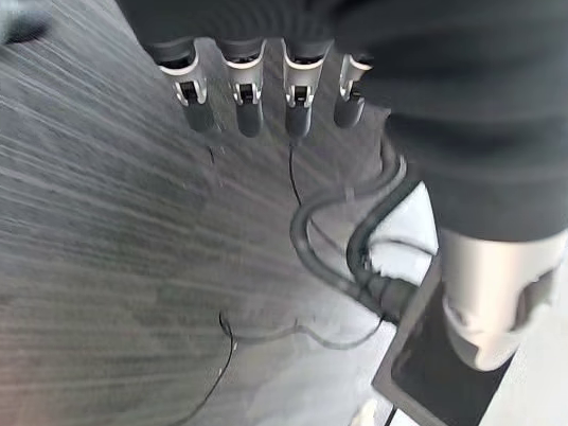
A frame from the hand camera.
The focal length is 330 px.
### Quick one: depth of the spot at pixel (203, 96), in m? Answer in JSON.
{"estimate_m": 0.154}

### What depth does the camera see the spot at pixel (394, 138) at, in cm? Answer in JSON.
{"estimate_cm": 7.3}

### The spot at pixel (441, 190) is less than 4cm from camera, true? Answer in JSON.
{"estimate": false}

